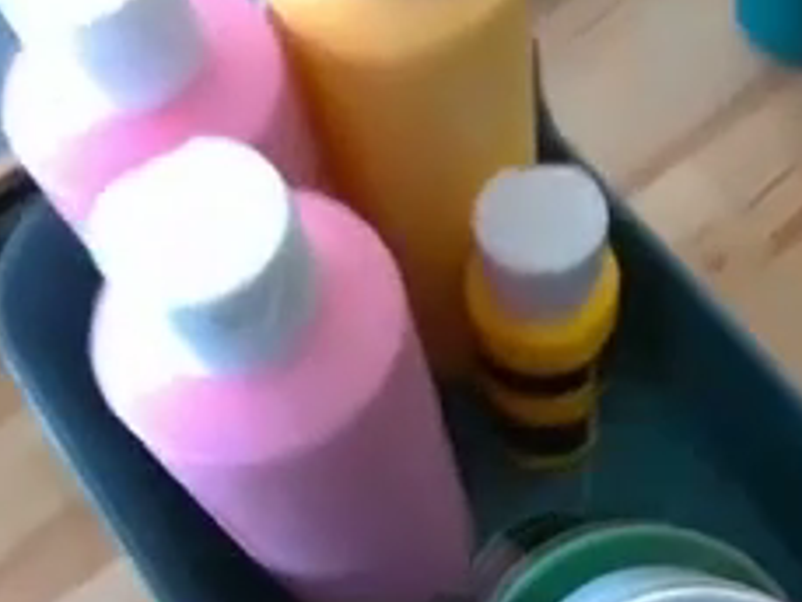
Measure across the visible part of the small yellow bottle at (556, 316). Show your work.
Physical size ≈ 3.0 cm
Endpoints: (471, 316), (614, 316)
Size in pixels = 614 − 471 = 143 px
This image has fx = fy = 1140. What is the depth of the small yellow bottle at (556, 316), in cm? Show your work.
Depth = focal length × physical size ÷ size in pixels = 1140 × 3.0 ÷ 143 = 23.9 cm
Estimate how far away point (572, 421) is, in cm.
28.1
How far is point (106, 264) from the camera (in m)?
0.151
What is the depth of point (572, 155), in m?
0.300
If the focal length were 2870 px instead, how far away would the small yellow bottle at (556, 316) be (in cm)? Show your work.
Depth = focal length × physical size ÷ size in pixels = 2870 × 3.0 ÷ 143 = 60.2 cm
